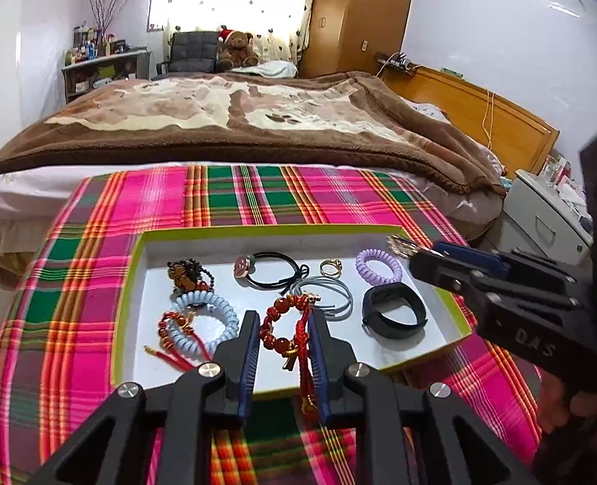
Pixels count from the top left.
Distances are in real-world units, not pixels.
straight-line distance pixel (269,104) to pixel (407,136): 59 cm
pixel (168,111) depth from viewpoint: 77 cm
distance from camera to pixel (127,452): 4 cm
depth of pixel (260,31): 197 cm
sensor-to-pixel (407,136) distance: 101 cm
